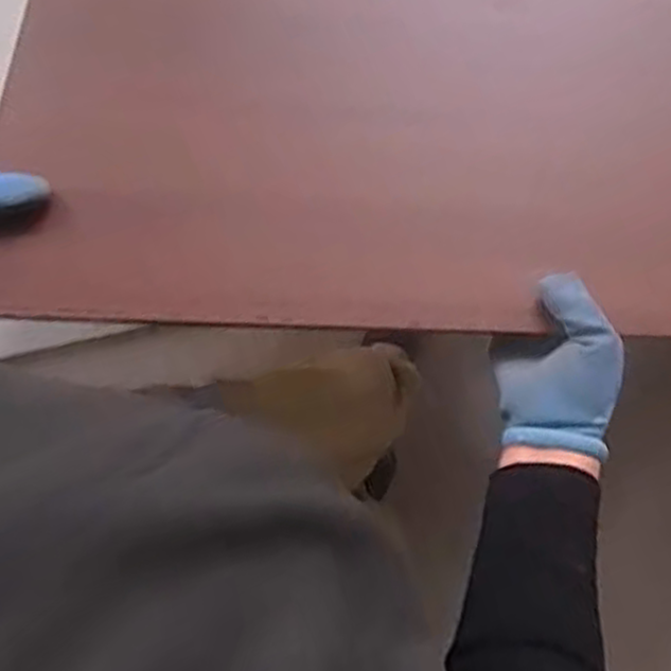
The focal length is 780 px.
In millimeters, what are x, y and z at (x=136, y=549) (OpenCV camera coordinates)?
(-63, 64, 298)

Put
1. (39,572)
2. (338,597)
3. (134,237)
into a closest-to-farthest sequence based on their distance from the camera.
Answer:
(39,572), (338,597), (134,237)

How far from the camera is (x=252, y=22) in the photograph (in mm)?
560

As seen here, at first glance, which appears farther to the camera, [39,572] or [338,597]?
[338,597]

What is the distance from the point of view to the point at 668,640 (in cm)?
160.2

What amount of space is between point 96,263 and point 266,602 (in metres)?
0.313

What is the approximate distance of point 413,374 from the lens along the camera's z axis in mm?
1377

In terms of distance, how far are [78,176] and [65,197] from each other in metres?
0.017

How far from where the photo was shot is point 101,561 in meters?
0.289

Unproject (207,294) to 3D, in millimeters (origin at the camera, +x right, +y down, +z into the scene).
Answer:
(-82, -34, 546)

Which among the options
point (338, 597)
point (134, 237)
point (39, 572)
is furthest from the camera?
point (134, 237)

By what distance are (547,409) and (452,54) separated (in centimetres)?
26.9

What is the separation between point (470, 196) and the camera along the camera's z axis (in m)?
0.556

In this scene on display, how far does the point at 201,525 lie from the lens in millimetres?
318

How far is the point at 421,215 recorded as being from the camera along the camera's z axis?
55.3 cm

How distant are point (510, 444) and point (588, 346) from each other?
8.0cm

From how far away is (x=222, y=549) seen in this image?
316mm

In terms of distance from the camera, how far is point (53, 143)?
1.841 feet

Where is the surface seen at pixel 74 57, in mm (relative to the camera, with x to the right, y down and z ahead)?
(-189, -207, 574)

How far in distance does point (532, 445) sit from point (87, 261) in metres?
0.315

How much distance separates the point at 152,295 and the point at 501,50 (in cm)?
31.0
